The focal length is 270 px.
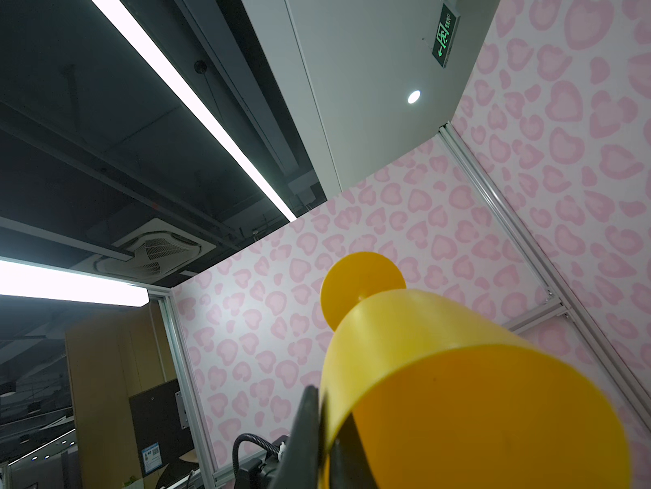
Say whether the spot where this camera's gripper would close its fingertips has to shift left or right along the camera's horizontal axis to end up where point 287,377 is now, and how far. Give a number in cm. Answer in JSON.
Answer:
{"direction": "left", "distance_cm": 10.9}

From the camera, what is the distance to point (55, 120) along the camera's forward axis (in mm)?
1975

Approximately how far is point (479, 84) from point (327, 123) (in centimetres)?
171.8

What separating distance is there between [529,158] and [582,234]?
0.19m

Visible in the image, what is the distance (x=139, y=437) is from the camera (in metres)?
0.81

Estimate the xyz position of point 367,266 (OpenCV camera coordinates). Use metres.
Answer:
(0.035, 0.018, 0.231)

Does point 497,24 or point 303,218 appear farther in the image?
point 303,218

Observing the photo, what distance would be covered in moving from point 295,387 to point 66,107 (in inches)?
102.04

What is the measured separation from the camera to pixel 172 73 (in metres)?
1.41

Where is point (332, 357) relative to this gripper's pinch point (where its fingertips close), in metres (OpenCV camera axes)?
(0.005, -0.012, 0.007)

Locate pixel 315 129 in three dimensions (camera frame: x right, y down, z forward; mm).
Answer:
(-81, -892, 2271)

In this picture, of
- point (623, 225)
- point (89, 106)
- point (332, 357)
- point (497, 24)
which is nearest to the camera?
point (332, 357)

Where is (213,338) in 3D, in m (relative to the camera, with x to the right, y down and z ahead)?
(-0.354, 0.277, 0.855)

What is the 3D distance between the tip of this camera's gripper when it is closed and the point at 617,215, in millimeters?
681

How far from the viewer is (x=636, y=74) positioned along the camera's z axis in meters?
0.40

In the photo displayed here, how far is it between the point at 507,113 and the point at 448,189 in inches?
9.36

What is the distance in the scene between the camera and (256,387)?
0.80 metres

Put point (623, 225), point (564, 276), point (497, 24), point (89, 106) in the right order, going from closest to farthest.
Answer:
point (623, 225)
point (497, 24)
point (564, 276)
point (89, 106)

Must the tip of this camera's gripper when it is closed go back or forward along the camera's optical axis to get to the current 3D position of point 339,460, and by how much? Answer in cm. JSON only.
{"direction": "back", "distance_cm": 3.1}

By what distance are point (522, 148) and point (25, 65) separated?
2748 millimetres

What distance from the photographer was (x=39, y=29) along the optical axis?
1.62m

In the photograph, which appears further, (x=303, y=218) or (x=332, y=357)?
(x=303, y=218)

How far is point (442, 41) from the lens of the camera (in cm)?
181.0

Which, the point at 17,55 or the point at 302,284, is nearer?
the point at 302,284

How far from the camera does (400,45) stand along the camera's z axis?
189.8 centimetres

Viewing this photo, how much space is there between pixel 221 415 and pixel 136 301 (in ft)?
1.28

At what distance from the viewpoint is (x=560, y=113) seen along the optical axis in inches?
20.56
